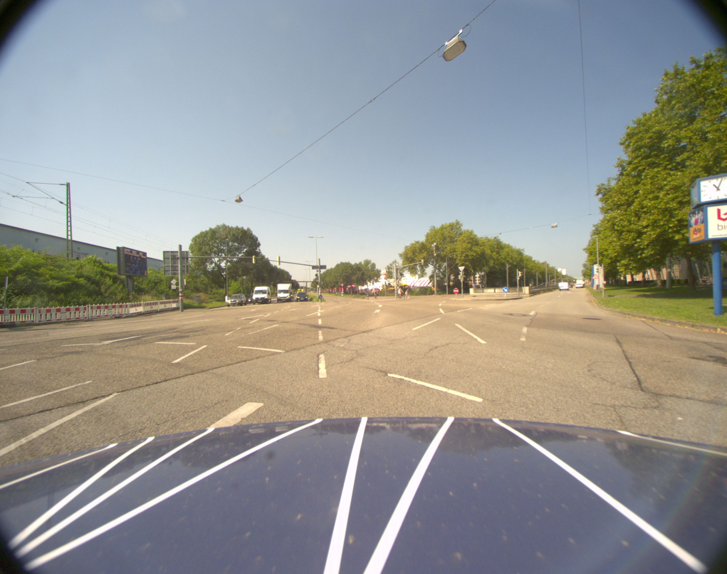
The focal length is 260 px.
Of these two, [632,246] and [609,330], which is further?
[632,246]

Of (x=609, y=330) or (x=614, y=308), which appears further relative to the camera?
(x=614, y=308)

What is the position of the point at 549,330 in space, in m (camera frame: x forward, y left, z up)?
(8.72, -6.31, -1.39)

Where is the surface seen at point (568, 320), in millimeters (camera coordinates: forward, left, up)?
(11092, -8834, -1313)

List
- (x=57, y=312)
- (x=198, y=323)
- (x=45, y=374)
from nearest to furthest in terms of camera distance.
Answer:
(x=45, y=374), (x=198, y=323), (x=57, y=312)

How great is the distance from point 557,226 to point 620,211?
985 cm

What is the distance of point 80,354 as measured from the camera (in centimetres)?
699

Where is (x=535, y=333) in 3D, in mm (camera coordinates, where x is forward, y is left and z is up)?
(8160, -5443, -1410)

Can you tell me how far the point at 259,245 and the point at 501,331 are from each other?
142 feet

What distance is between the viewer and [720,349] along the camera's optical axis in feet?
20.9

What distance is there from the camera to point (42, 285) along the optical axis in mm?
18216

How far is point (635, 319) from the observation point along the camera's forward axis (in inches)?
434

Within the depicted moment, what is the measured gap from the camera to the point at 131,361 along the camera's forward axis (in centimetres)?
605

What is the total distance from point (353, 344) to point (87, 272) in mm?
32166

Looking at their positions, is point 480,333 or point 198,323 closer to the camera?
point 480,333

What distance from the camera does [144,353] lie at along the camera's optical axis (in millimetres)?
6767

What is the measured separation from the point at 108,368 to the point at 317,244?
36.3 meters

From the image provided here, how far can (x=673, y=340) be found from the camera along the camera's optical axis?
23.9 feet

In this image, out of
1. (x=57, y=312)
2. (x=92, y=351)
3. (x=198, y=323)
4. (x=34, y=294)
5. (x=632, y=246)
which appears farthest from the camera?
(x=632, y=246)

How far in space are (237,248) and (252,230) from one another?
402 centimetres

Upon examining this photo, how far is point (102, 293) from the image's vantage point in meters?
22.7

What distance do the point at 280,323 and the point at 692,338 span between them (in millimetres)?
14099

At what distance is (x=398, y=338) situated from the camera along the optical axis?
7807mm
